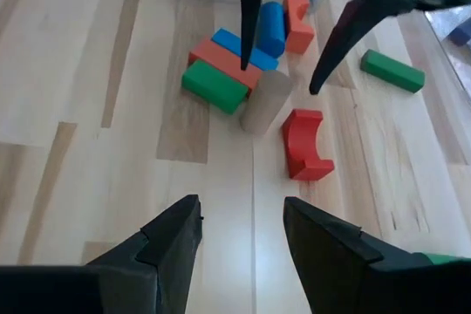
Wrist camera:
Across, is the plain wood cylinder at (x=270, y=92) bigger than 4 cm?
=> no
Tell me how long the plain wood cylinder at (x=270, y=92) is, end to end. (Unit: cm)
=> 6.4
